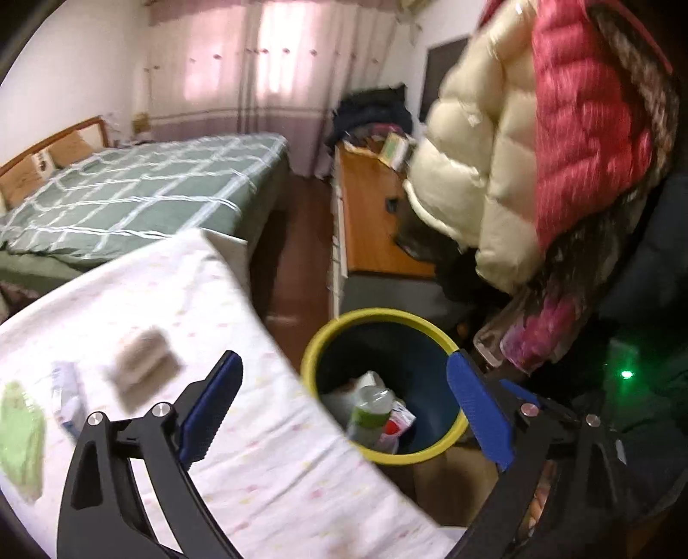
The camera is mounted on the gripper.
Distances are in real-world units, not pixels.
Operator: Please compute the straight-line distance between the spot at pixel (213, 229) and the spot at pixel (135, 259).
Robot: 507 millimetres
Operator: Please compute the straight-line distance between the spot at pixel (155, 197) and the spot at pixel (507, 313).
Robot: 1296 millimetres
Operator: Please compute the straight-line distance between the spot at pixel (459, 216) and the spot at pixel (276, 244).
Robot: 1654 millimetres
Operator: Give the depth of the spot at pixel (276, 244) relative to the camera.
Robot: 1881 millimetres
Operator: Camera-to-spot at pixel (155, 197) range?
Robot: 911 millimetres
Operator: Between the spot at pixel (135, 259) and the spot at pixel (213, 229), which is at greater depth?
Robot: the spot at pixel (213, 229)
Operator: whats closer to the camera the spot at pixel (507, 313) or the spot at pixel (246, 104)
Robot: the spot at pixel (507, 313)
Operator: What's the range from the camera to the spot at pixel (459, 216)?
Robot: 373 millimetres
